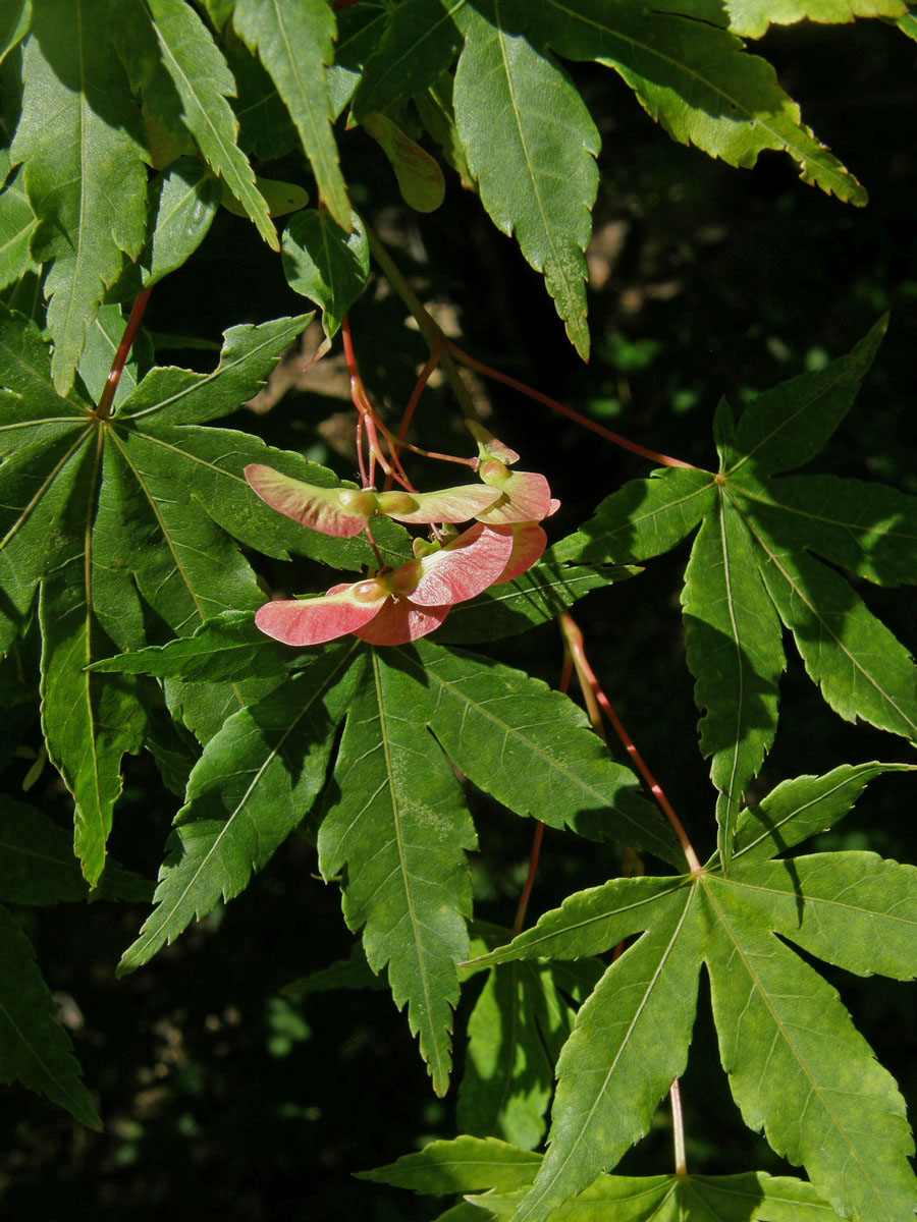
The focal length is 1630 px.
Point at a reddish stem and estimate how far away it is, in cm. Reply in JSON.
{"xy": [539, 825], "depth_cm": 21.0}
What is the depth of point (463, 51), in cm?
17.8
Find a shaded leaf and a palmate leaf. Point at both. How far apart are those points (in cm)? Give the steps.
Shaded leaf: at (733, 660), depth ≈ 19.3 cm
Palmate leaf: at (402, 850), depth ≈ 18.9 cm
Difference in the image plane ≈ 4.5 cm
Depth difference = 19.3 − 18.9 = 0.4 cm
Straight-line distance = √(difference in the image plane² + depth difference²) = √(4.5² + 0.4²) = 4.5 cm
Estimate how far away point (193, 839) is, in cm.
18.5
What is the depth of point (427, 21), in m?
0.18
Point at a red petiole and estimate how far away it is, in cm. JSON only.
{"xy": [625, 735], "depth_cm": 20.1}
